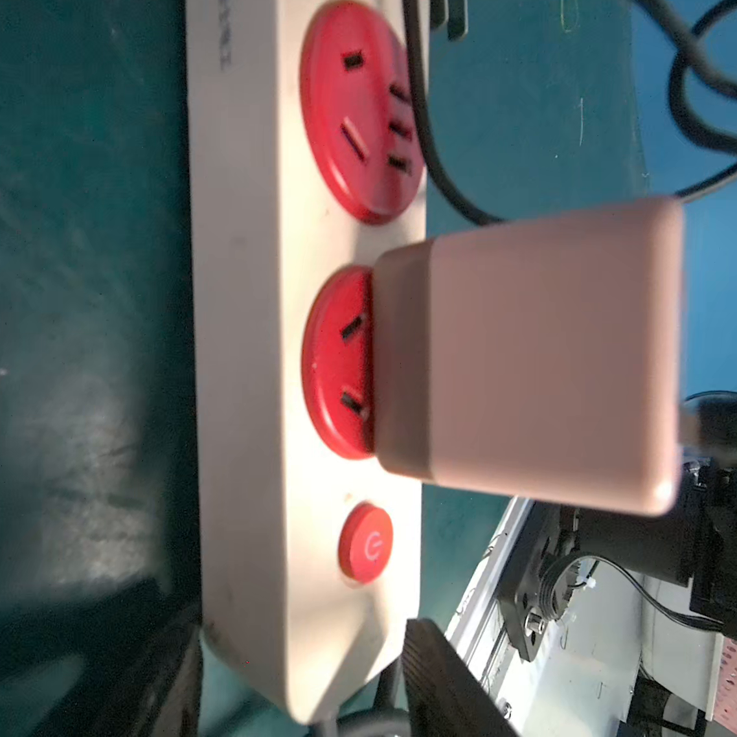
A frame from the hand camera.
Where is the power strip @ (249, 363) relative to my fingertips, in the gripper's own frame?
Left 0.4in / up 2.1in / forward 0.5in
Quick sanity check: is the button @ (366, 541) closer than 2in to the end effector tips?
Yes
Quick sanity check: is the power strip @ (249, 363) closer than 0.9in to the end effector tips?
No
